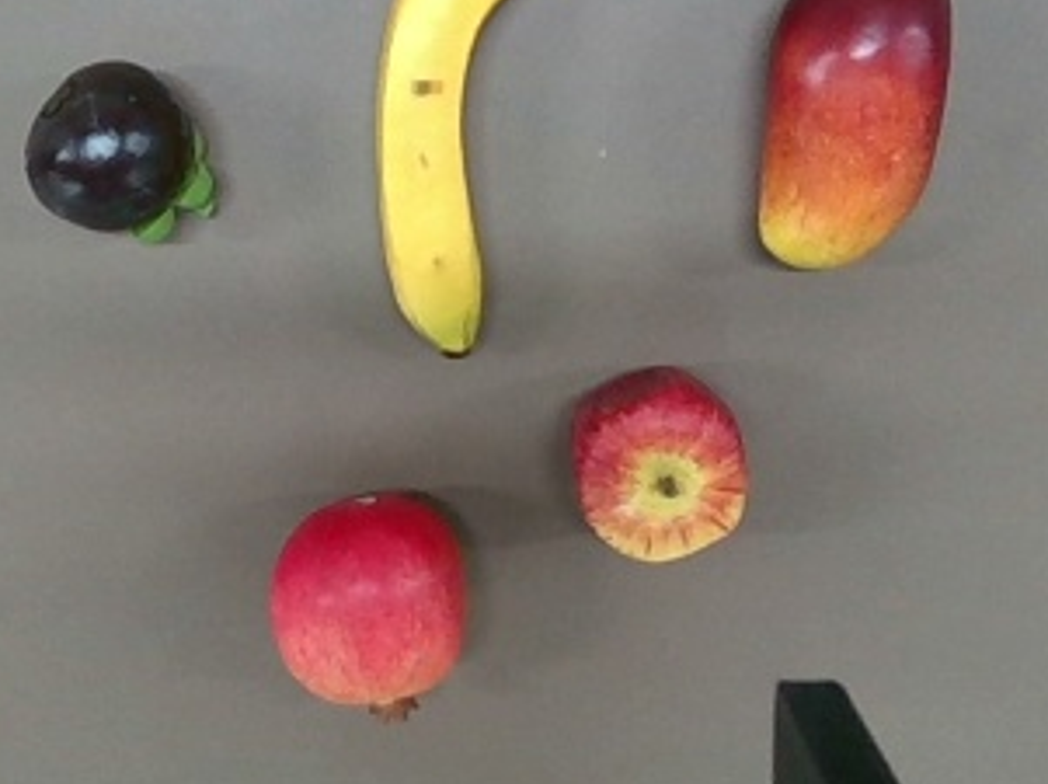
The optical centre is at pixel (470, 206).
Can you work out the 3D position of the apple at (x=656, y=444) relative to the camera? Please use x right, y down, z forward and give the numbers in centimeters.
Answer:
(6.6, 8.5, 48.3)
